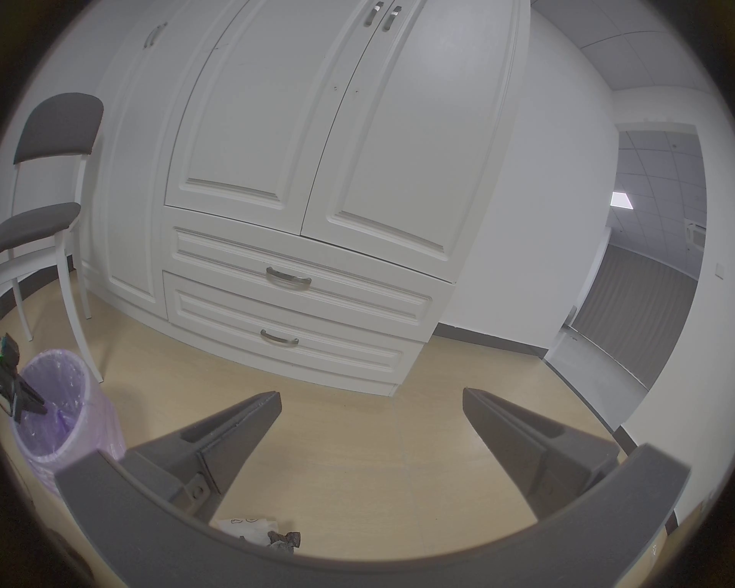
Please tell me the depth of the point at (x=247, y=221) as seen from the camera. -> roughly 15.5 in
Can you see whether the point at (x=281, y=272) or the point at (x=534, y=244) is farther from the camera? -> the point at (x=534, y=244)
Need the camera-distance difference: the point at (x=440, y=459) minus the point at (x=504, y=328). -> roughly -31.5 in
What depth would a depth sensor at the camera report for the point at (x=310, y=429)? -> roughly 18.3 in
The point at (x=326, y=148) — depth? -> roughly 13.8 in
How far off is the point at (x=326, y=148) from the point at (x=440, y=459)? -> roughly 34.1 in
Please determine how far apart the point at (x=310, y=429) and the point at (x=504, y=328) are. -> roughly 55.9 in
